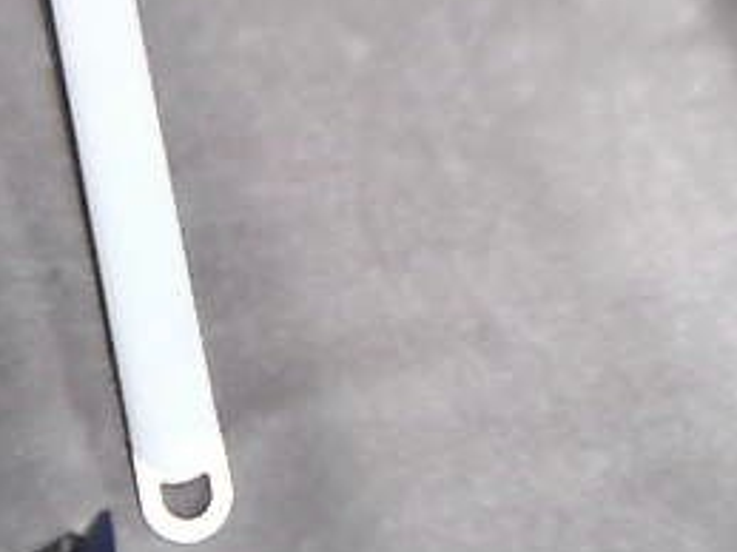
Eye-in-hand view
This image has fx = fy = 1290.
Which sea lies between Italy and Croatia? The Adriatic Sea lies between Italy and Croatia.
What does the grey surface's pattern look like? Faint, blotchy mottling
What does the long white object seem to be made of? Smooth plastic, it seems
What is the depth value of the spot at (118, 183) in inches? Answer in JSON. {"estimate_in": 11.5}
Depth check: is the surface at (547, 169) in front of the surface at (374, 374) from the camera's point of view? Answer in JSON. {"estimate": false}
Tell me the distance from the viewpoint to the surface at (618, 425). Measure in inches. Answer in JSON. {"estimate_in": 13.0}
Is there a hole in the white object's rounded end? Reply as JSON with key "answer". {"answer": "yes"}
